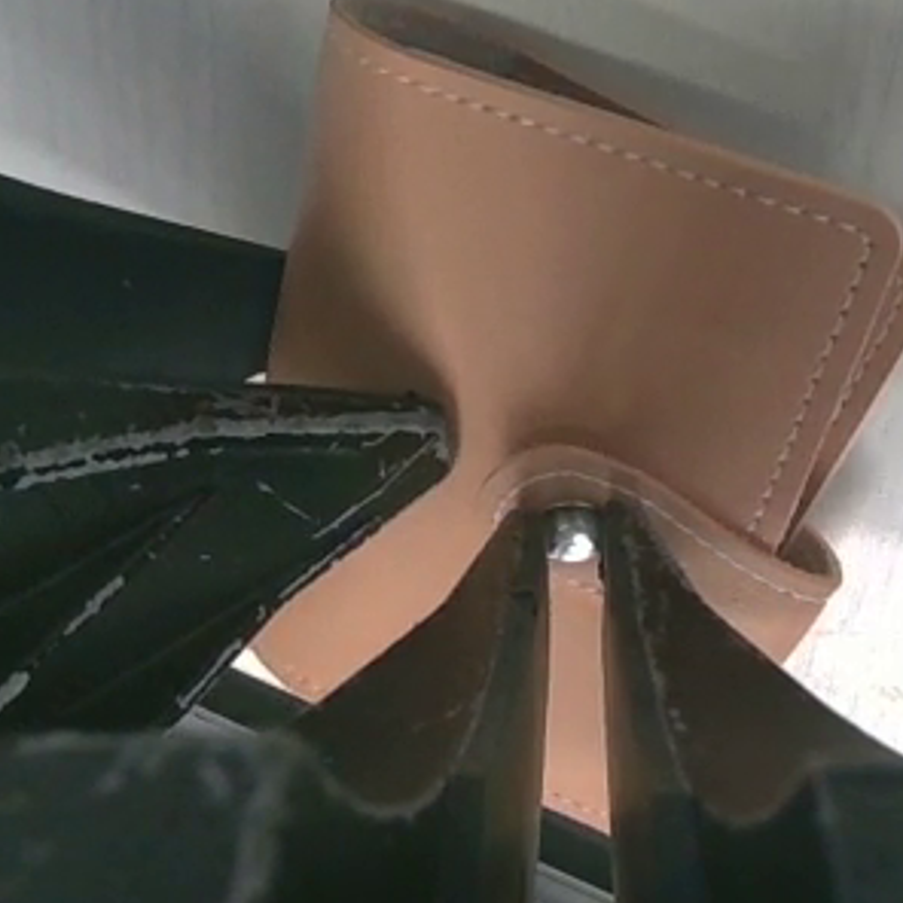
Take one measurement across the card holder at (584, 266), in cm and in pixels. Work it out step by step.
True size ~ 7.9 cm
Edges: (271, 335), (854, 438)
Size in the image = sqrt((854 - 271)**2 + (438 - 335)**2) = 592 px
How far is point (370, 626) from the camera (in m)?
0.176
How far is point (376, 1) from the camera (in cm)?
14.9
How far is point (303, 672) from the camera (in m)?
0.185
